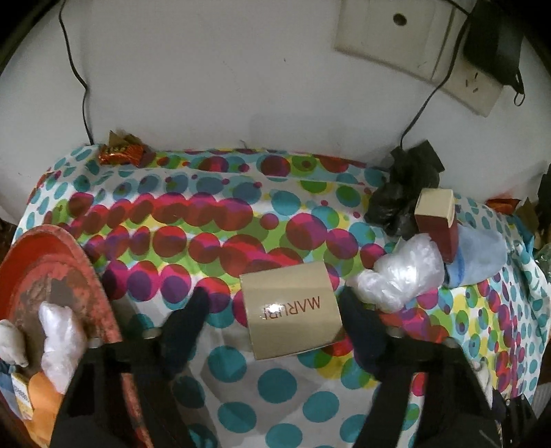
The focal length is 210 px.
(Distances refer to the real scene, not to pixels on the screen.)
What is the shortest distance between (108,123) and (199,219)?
0.605 feet

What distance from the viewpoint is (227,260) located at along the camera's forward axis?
0.497 ft

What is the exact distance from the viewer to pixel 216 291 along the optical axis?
0.139 m

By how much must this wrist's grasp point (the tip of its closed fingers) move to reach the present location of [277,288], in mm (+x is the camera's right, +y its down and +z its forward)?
(1, -9, -31)

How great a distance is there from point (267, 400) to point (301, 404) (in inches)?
0.89

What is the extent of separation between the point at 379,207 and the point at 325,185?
56 millimetres

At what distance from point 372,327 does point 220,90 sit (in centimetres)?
20.3

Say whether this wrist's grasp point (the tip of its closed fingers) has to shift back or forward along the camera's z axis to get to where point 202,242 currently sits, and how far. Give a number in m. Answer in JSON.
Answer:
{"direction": "forward", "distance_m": 0.026}

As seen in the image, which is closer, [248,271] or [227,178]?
[248,271]

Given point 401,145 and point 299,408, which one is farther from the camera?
point 401,145

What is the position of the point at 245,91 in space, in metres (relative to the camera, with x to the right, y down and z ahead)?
(-0.026, -0.123, 0.154)

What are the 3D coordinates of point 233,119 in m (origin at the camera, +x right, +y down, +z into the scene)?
(-0.039, -0.109, 0.181)

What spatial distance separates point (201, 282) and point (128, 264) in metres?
0.068

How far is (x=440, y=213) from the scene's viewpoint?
0.114 meters

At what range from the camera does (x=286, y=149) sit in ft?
0.682

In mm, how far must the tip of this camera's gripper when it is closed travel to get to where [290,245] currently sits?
41

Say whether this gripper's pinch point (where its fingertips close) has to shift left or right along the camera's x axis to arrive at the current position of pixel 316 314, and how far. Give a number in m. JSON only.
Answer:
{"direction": "right", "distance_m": 0.020}

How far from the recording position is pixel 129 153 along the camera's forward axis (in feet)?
0.630

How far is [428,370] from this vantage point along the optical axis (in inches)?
2.14

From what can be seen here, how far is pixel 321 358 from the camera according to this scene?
12.0cm

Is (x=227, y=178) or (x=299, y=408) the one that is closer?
(x=299, y=408)

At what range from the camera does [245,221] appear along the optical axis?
0.550 ft

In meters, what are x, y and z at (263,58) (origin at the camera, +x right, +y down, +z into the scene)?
(-0.008, -0.138, 0.125)

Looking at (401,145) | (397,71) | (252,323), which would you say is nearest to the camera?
(252,323)

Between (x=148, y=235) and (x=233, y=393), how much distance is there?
13.6 cm

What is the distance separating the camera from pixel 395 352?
63mm

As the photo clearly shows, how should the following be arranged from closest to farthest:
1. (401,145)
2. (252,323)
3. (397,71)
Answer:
(252,323) < (397,71) < (401,145)
